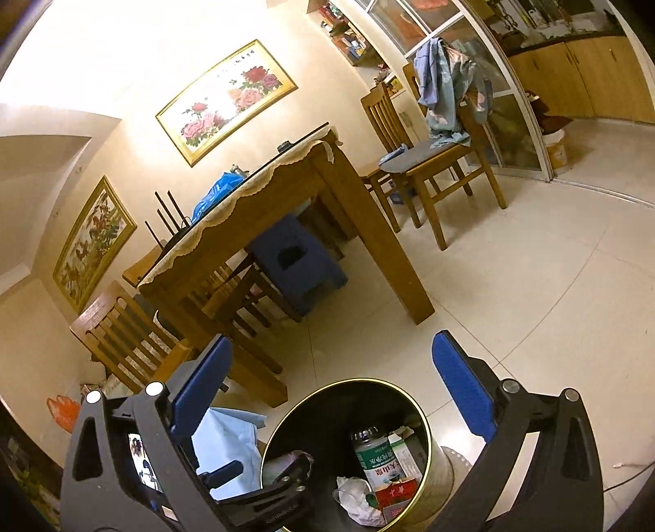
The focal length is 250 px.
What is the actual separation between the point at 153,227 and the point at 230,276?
129.7 centimetres

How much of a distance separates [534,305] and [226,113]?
2480 mm

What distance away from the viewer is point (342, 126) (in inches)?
80.21

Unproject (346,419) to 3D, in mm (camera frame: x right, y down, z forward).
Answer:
(26, 257, 355)

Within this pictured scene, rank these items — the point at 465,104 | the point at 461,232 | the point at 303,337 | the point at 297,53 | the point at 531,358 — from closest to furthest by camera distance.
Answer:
the point at 531,358 < the point at 465,104 < the point at 461,232 < the point at 303,337 < the point at 297,53

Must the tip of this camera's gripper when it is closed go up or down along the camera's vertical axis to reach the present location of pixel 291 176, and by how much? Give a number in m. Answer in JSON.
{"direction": "up", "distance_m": 0.280}

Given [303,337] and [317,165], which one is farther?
[303,337]

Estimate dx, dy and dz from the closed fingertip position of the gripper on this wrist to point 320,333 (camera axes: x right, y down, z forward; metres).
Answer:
(-0.057, 0.333, 1.153)

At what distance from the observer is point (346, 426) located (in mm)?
357

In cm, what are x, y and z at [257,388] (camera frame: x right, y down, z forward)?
(-31.0, 52.7, 93.4)

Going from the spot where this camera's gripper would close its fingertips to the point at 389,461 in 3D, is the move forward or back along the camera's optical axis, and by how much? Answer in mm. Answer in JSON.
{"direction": "forward", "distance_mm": 176}

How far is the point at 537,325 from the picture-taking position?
1.864 ft

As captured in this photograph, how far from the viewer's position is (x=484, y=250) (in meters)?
0.991

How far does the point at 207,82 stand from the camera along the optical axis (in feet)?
5.422

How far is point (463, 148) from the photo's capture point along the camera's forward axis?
3.181 feet

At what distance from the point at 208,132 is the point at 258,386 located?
6.811ft

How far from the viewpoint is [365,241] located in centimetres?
77.2

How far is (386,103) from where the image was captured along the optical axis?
142.7 cm

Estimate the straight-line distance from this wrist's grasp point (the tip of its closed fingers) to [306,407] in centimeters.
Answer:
29.0

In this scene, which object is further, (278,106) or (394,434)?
(278,106)

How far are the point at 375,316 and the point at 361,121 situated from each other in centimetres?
179.7

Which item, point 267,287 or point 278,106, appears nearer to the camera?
point 267,287

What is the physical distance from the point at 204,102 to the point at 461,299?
8.048 feet

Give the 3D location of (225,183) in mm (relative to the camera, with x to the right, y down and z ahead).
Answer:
(-582, -439, 1254)

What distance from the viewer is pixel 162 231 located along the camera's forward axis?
2.058m

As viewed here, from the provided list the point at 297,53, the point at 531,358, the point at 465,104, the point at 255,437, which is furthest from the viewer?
the point at 297,53

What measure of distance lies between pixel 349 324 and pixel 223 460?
0.966 metres
